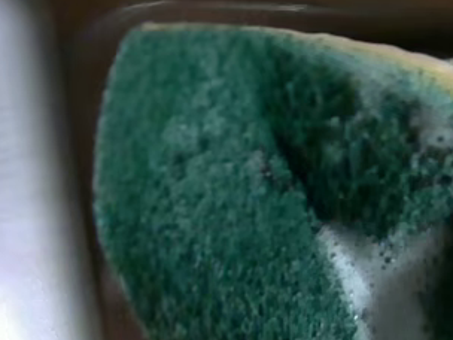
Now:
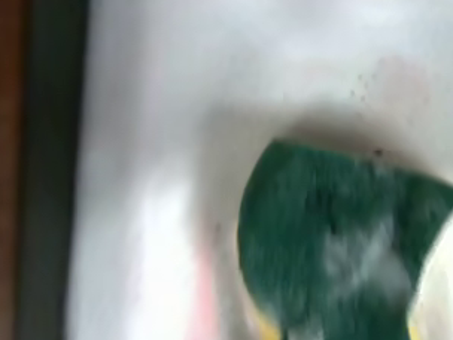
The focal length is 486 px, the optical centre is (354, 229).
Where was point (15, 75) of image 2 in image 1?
out of view
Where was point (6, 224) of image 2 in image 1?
out of view
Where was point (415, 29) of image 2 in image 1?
out of view
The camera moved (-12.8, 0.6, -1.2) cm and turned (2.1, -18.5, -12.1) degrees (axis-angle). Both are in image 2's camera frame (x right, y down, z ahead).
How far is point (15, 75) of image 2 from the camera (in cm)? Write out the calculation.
Same point in image 1: out of view, so can't triangulate
Estimated depth ≈ 17.1 cm
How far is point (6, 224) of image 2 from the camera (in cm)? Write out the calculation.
Same point in image 1: out of view, so can't triangulate
Estimated depth ≈ 17.1 cm
